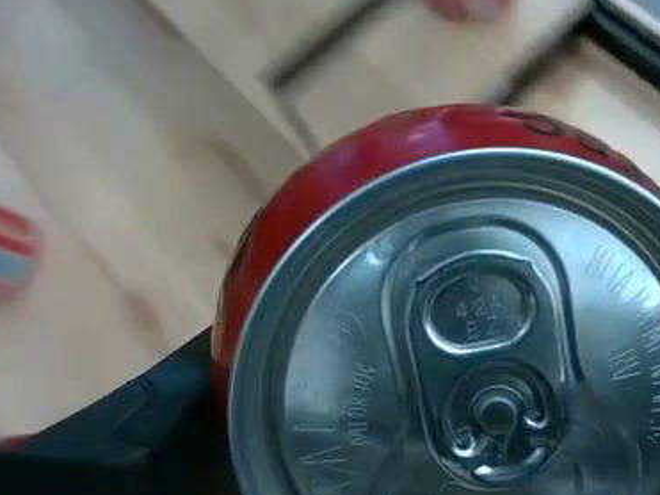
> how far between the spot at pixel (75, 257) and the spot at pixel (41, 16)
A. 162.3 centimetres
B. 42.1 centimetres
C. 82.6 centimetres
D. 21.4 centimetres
D
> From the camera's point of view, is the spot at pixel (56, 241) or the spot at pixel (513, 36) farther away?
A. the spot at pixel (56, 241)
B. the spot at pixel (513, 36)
A
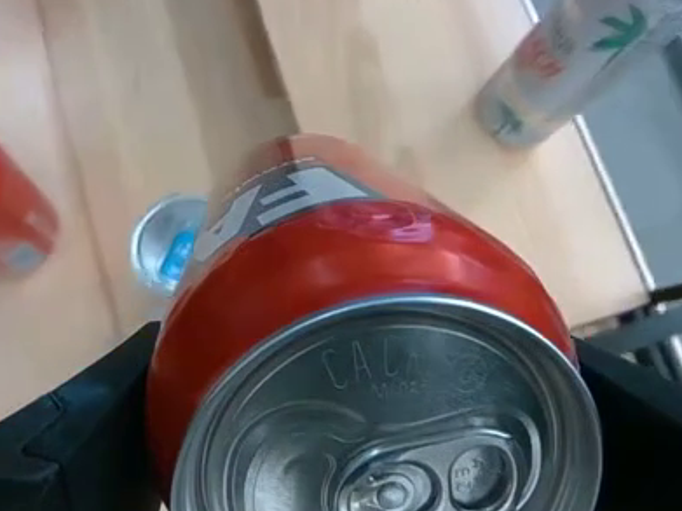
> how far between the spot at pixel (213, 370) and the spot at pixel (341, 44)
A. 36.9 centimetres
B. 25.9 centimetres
A
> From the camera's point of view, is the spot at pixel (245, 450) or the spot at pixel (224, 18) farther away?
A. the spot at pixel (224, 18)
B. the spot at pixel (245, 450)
A
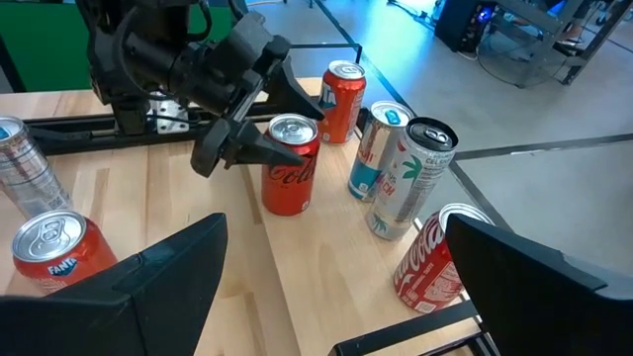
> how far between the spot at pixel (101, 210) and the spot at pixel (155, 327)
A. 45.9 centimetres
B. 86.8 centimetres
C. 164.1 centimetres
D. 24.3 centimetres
A
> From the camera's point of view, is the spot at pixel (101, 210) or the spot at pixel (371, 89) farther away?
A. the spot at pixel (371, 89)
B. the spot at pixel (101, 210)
A
